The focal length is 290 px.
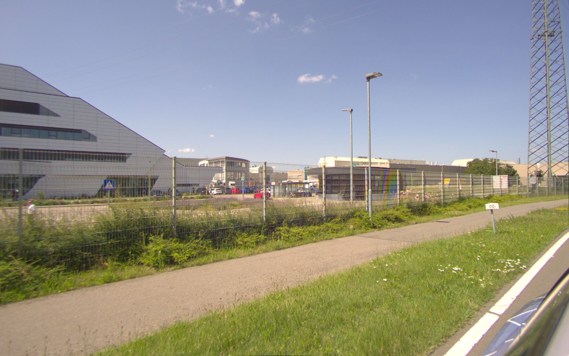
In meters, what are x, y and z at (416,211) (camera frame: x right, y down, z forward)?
(6.41, 1.67, 13.91)

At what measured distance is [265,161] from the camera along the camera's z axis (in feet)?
26.6

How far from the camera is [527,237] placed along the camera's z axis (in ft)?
22.9

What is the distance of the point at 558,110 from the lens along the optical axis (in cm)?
4593

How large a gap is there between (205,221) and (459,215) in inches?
463

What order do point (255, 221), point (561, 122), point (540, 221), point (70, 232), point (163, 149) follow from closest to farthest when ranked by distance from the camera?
point (70, 232), point (255, 221), point (540, 221), point (561, 122), point (163, 149)

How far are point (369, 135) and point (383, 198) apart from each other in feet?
10.4

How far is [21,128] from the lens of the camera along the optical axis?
52.3 meters

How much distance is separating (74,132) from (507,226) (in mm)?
67098

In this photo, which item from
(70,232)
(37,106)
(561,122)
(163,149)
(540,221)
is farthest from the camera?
(163,149)

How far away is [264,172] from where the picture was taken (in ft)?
26.0

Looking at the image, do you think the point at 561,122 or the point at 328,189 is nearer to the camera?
the point at 328,189

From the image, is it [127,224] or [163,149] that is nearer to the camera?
[127,224]

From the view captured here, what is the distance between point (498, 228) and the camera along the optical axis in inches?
314

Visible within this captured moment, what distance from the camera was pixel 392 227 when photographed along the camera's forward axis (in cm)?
997

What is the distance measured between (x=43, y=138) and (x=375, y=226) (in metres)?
64.2

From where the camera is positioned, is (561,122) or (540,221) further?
(561,122)

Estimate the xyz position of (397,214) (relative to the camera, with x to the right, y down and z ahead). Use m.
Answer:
(4.52, 1.49, 11.33)

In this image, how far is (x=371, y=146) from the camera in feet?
33.8

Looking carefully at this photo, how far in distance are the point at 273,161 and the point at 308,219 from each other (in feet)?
6.23

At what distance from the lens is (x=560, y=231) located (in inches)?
324

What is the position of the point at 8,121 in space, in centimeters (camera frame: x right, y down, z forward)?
(-4729, -882, 5107)

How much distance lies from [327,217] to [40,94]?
6485 centimetres
